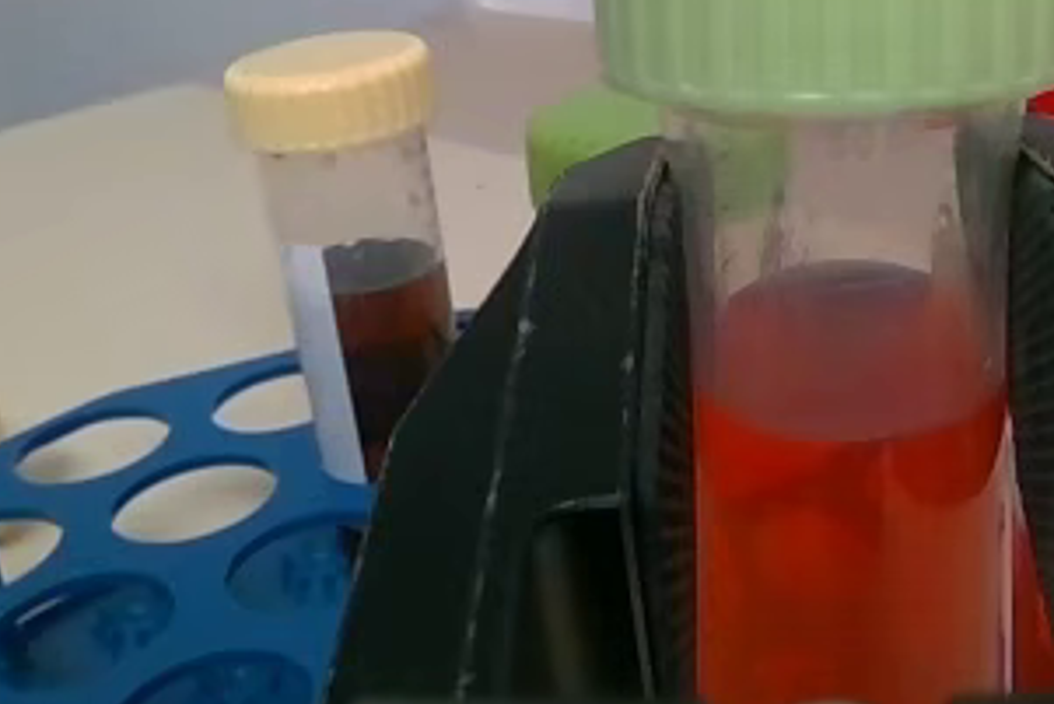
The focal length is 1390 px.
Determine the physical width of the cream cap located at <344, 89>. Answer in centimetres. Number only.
3.2
